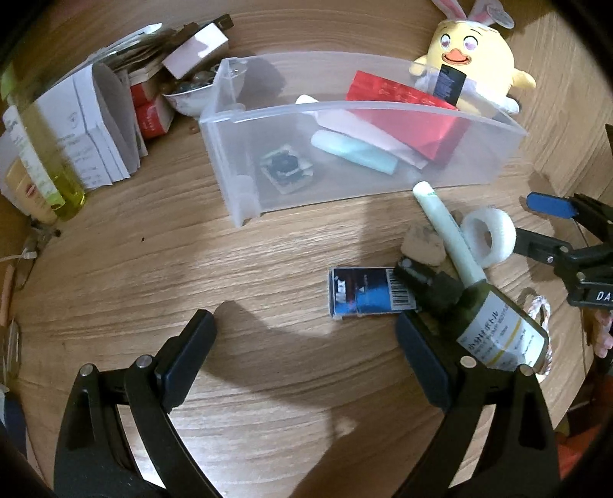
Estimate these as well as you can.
In this photo, of the surface at x=390, y=253 and the surface at x=283, y=374, the more distant one is the surface at x=390, y=253.
Looking at the surface at x=420, y=158 and the surface at x=215, y=384, what sits nearer the lens is the surface at x=215, y=384.
The distance of the surface at x=215, y=384 from the surface at x=496, y=229 is about 177 mm.
As the crow flies, the surface at x=136, y=328 to the surface at x=390, y=253 is 165 mm.
The straight-line distance between the surface at x=420, y=158 and the surface at x=304, y=239 is 98 mm.
